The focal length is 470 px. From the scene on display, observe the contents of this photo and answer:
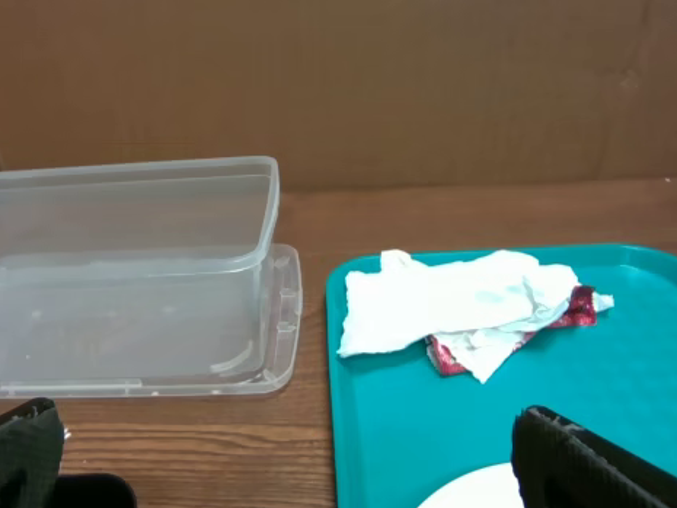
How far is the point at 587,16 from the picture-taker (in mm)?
525

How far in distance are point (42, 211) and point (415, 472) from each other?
1.302 feet

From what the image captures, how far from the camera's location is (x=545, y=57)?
0.546 meters

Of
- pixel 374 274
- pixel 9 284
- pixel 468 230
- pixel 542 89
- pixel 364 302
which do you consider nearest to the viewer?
pixel 9 284

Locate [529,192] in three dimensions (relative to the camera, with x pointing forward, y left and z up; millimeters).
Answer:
(590, -226, 73)

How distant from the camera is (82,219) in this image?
1.420ft

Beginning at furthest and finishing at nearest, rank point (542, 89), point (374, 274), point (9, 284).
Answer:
point (542, 89), point (374, 274), point (9, 284)

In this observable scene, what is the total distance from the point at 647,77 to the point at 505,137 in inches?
6.14

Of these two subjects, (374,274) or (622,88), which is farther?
(622,88)

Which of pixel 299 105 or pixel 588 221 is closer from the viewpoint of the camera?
pixel 588 221

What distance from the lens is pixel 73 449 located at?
277 millimetres

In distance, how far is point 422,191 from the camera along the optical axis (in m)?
0.603

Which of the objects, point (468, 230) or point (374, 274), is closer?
point (374, 274)

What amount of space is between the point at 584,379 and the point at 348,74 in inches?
15.62

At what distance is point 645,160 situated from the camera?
615mm

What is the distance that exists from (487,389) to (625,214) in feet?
1.075

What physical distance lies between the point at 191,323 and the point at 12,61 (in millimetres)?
481

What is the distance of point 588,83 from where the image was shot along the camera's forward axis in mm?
562

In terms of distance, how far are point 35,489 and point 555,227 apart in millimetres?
517

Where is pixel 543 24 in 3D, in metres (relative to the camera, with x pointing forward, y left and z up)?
(0.528, -0.218, 0.246)

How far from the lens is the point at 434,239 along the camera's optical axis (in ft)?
1.624

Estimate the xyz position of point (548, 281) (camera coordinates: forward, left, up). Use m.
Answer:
(0.363, -0.153, -0.020)

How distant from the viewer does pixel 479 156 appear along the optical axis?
607 mm
